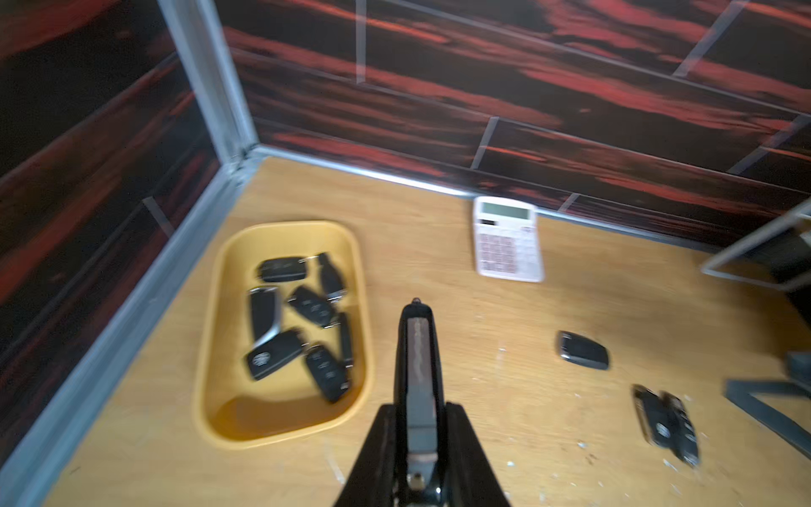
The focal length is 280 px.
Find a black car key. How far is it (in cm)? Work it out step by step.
Pixel: (327, 370)
Edges: (313, 345), (342, 395)
Size in pixels = sqrt((342 - 313)**2 + (395 - 345)**2) = 58 px
Physical size ~ 6.7 cm
Depth = focal length * physical size / size in pixels = 280 * 6.7 / 58 = 32.3 cm
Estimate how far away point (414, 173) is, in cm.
59.3
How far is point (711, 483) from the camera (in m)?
0.370
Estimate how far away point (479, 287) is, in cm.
46.8
